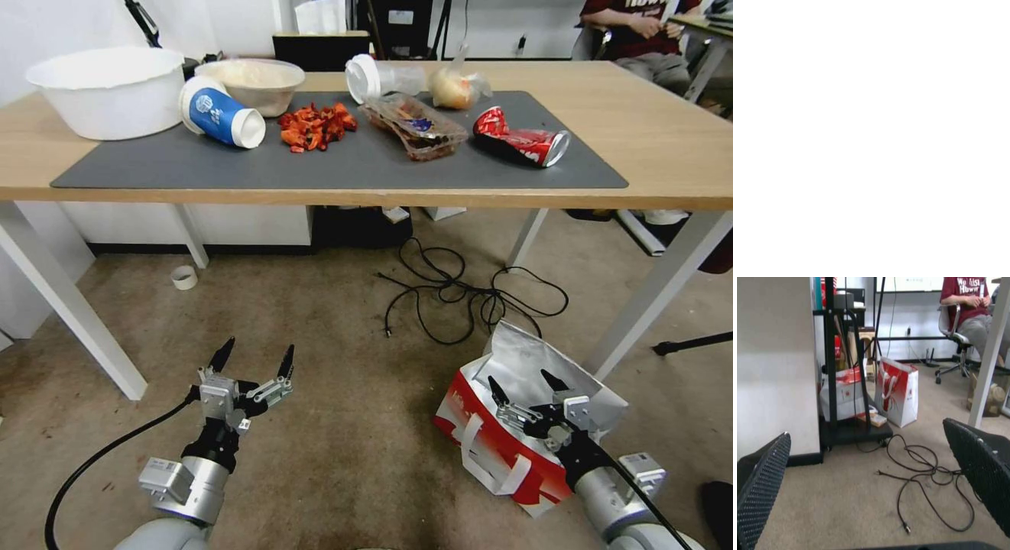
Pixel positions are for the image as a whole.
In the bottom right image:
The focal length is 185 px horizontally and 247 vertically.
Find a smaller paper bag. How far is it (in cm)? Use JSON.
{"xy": [897, 391], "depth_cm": 122.7}
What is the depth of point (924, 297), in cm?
275.8
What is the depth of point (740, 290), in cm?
68.2
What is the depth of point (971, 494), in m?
0.782
